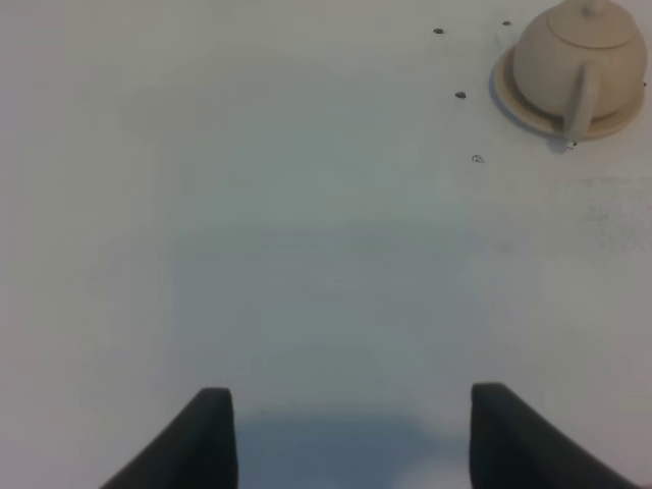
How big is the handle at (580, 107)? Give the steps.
Real span ≈ 5.6 cm
Edges: (571, 141), (594, 63)
Span in pixels = √((594 − 571)² + (141 − 63)²) = 81 px
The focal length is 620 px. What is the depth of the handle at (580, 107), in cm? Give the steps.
Depth = focal length × real span / span in pixels = 620 × 5.6 / 81 = 42.9 cm
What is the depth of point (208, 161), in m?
0.43
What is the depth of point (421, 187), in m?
0.42
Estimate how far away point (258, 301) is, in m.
0.37
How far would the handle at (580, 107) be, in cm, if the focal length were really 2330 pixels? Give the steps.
Depth = focal length × real span / span in pixels = 2330 × 5.6 / 81 = 161.1 cm
